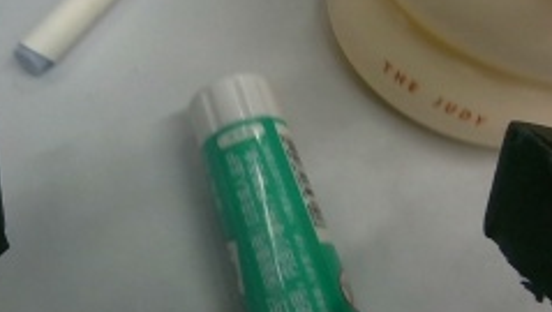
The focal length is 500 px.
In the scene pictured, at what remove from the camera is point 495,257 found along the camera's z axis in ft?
0.51

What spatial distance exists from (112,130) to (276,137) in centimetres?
5.3

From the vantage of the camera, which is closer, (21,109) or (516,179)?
(516,179)

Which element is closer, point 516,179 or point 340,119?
point 516,179

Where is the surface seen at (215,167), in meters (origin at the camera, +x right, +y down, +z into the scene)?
(-0.016, 0.003, 0.128)

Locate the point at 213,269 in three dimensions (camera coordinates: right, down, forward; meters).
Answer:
(-0.017, 0.030, 0.135)

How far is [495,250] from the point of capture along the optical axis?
0.15 meters

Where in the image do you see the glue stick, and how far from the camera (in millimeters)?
(278,248), 116 millimeters

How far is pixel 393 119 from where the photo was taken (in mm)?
169

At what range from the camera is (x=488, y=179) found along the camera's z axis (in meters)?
0.17

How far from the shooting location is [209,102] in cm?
13.4

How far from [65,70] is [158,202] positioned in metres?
0.06

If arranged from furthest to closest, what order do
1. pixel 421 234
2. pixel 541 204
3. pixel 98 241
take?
pixel 421 234, pixel 98 241, pixel 541 204

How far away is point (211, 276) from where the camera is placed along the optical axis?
13.4 cm

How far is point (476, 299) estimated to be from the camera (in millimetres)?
147

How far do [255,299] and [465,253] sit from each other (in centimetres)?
6.9

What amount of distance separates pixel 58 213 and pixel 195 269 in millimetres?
41

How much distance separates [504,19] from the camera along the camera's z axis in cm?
11.9
